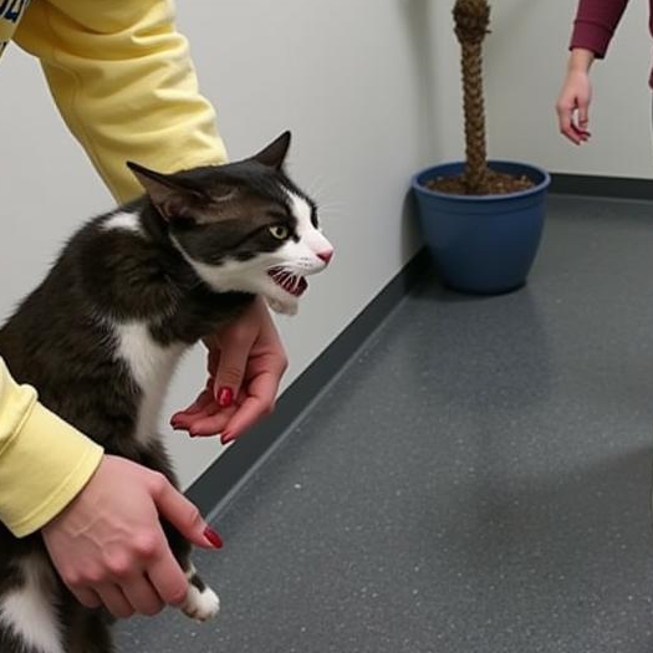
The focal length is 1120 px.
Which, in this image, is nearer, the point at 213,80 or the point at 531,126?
the point at 213,80

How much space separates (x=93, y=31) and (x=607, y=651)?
4.66 feet

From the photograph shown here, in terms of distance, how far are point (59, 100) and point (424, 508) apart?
4.90 feet

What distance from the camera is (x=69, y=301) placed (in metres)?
1.16

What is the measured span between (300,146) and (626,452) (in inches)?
42.4

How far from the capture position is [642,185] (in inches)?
166

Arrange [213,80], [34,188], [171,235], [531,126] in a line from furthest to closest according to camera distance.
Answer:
[531,126], [213,80], [34,188], [171,235]

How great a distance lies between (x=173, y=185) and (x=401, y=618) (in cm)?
126

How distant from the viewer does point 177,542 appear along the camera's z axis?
45.9 inches

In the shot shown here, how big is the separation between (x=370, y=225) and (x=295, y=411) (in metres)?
0.69

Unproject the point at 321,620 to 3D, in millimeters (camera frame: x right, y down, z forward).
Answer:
(-8, 546, 2168)

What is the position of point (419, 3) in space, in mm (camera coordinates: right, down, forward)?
(303, -1049, 3555)

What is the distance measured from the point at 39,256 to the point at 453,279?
73.2 inches

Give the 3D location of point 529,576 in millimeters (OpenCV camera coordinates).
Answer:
(396, 483, 2229)

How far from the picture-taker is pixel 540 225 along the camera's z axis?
3527 mm

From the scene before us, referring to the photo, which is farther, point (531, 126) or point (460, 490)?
point (531, 126)

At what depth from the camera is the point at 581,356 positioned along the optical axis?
10.2 ft

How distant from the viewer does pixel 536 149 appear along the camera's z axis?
433cm

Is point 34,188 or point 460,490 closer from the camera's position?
point 34,188

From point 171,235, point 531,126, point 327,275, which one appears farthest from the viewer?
point 531,126

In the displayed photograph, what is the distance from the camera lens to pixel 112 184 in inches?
51.0

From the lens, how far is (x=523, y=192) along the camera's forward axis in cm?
339

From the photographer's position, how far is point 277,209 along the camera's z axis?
1.24 metres
